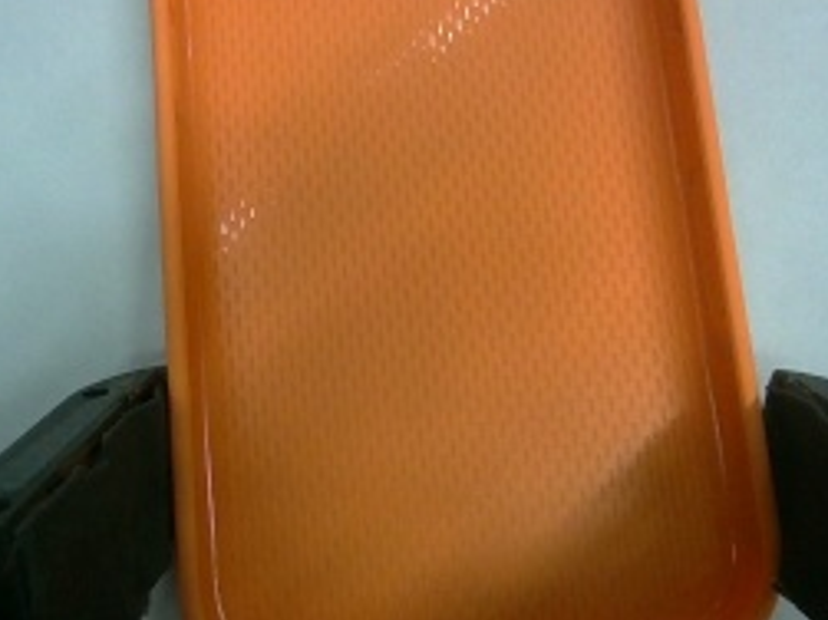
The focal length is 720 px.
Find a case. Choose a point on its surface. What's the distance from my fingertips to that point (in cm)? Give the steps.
Where the fingertips would meet: at (463, 398), depth ≈ 11.2 cm
Case: at (460, 321), depth ≈ 9.2 cm
Ahead = object depth - fingertip depth = 9.2 - 11.2 = -2.0 cm
Right of the fingertips ≈ -0.2 cm
Down from the fingertips ≈ -1.0 cm
Straight-line distance = √(ahead² + right² + down²) = √((-2.0)² + (-0.2)² + (-1.0)²) = 2.2 cm
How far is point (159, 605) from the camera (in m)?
0.089
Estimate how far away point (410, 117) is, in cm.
9.6
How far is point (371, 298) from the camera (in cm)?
9.3
